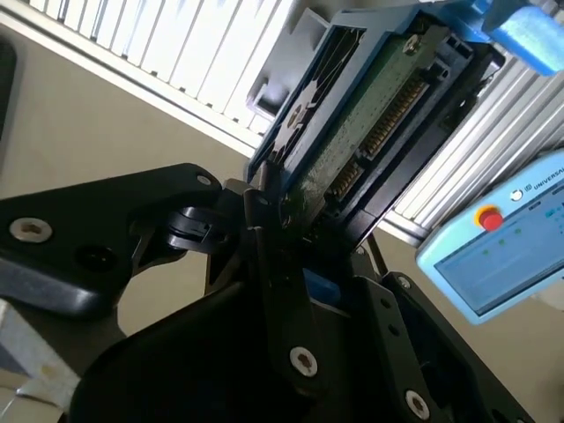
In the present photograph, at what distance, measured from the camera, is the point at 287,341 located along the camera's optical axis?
70mm

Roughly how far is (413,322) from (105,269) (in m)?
0.09

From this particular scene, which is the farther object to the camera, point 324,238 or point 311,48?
point 311,48

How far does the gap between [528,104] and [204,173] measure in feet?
1.69

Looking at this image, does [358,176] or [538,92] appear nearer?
[358,176]

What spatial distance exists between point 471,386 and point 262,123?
0.44 metres

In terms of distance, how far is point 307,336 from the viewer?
74mm

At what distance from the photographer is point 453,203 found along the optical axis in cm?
53.9

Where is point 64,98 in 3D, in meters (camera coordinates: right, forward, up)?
(-0.789, 1.263, 0.408)

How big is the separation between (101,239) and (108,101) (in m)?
1.39

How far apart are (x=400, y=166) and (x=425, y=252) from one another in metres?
0.48

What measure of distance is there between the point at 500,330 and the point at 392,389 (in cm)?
206.2

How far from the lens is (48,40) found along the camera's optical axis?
1.420 feet

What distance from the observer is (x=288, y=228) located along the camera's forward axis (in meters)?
0.12

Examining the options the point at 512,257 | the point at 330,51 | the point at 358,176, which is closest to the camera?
the point at 358,176

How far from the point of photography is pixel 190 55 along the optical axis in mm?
447

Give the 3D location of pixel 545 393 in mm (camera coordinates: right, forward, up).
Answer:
(1531, 1996, -1060)

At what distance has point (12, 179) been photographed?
4.784ft

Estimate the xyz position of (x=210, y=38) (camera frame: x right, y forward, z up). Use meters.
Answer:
(-0.088, 0.436, 0.215)

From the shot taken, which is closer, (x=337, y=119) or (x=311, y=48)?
(x=337, y=119)

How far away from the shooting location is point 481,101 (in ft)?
1.52

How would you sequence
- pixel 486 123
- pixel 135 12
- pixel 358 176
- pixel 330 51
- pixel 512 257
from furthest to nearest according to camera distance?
1. pixel 512 257
2. pixel 486 123
3. pixel 135 12
4. pixel 330 51
5. pixel 358 176

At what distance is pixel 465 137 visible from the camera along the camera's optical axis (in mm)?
487
